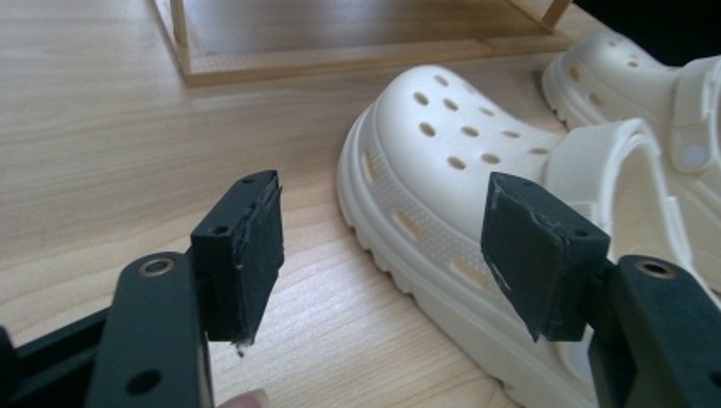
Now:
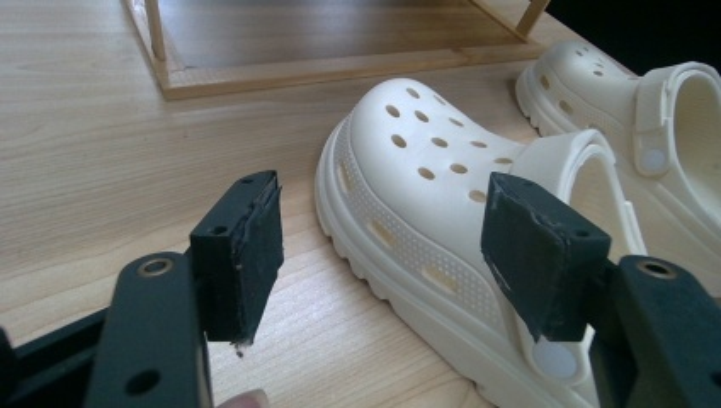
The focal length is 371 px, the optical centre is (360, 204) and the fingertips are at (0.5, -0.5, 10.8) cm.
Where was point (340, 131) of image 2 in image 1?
[365, 120]
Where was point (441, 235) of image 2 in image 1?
[471, 227]
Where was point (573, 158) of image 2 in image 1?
[619, 148]
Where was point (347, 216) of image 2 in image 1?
[372, 206]
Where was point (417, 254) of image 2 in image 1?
[445, 246]
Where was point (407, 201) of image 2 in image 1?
[435, 191]
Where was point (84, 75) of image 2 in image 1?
[107, 60]
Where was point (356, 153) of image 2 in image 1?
[382, 142]
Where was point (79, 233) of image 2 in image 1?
[100, 218]
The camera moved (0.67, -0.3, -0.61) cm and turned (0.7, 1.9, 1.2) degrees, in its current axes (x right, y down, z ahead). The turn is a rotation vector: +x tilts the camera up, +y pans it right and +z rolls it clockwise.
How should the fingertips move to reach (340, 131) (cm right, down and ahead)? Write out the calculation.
Match in image 1: (365, 120)
Lens distortion: small
Without the rotation = (365, 120) rotated by (-0.7, -1.9, -1.2) degrees = (351, 125)
Shift in x = 351 - 340 = 11 px
Pixels from centre = 351 - 360 = -9 px
Depth = (focal length × move right - pixels from centre × move ahead) / shift = (371 × 0.67 - (-9) × (-0.61)) / 11 = (248.57 - 5.49) / 11 = 243.08 / 11 = 22.1 cm
Right of the camera = (x - centre x) × depth / focal length = (340 - 360) × 22.1 / 371 = -1.2 cm
Down from the camera = (y - centre y) × depth / focal length = (131 - 204) × 22.1 / 371 = -4.3 cm
From the fingertips = (right, down, depth) - fingertips = (-1.2, -4.3, 22.1) - (0.5, -0.5, 10.8) = (-1.7, -3.8, 11.3) cm
Would closing now pinch that exact spot? no
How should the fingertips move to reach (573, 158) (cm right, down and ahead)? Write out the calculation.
Match in image 1: (619, 148)
Lens distortion: small
Without the rotation = (619, 148) rotated by (-0.7, -1.9, -1.2) degrees = (600, 149)
Shift in x = 600 - 573 = 27 px
Pixels from centre = 600 - 360 = 240 px
Depth = (focal length × move right - pixels from centre × move ahead) / shift = (371 × 0.67 - 240 × (-0.61)) / 27 = (248.57 - (-146.4)) / 27 = 394.97 / 27 = 14.6 cm
Right of the camera = (x - centre x) × depth / focal length = (573 - 360) × 14.6 / 371 = 8.4 cm
Down from the camera = (y - centre y) × depth / focal length = (158 - 204) × 14.6 / 371 = -1.8 cm
From the fingertips = (right, down, depth) - fingertips = (8.4, -1.8, 14.6) - (0.5, -0.5, 10.8) = (7.9, -1.3, 3.8) cm
Would closing now pinch that exact spot? no
